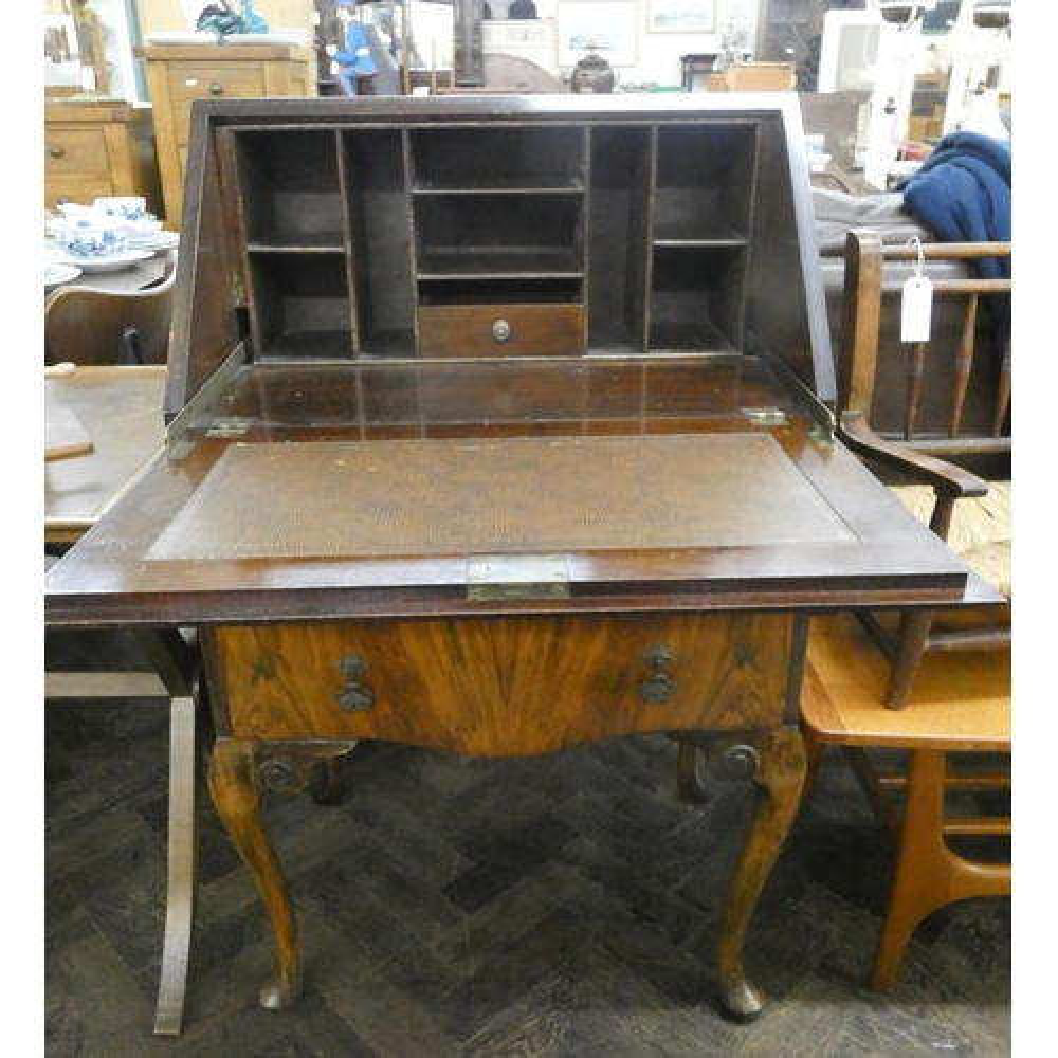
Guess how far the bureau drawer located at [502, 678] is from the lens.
1.76 m.
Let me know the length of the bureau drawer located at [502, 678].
0.69 m.
